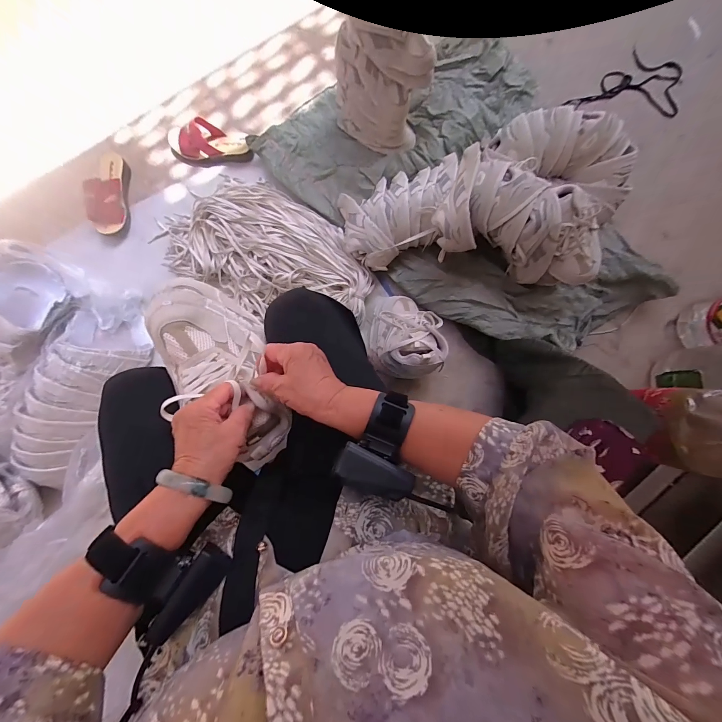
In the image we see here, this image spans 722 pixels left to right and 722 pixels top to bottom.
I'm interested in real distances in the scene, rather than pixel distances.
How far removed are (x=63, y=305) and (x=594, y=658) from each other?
37.33 inches

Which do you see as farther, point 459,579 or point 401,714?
point 459,579

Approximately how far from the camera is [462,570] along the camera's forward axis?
7.32 inches

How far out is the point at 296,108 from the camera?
0.91 metres

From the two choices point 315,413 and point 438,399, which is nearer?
point 315,413

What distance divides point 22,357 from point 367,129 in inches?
38.35

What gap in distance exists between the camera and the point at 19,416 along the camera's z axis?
617 millimetres

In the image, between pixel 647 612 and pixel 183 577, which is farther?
pixel 183 577

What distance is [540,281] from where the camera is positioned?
84.3 cm

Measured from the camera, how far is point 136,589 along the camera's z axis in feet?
0.76

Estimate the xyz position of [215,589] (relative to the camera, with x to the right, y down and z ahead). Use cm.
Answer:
(-12.7, 19.9, 27.3)

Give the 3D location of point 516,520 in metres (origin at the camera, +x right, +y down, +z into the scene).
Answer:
(0.116, 0.119, 0.234)

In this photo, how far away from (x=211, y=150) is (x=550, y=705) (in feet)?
3.71

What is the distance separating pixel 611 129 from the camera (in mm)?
706

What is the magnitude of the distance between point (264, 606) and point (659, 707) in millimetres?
196

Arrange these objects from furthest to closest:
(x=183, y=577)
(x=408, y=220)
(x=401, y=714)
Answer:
(x=408, y=220) → (x=183, y=577) → (x=401, y=714)

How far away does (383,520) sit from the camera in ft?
0.96

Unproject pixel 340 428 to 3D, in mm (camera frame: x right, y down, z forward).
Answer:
(-19, 65, 301)

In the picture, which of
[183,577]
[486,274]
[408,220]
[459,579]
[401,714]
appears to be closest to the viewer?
[401,714]

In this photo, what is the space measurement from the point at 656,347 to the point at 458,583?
1049 millimetres

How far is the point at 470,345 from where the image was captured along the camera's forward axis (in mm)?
829

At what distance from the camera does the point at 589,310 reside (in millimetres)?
794

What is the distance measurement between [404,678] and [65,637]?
215 mm
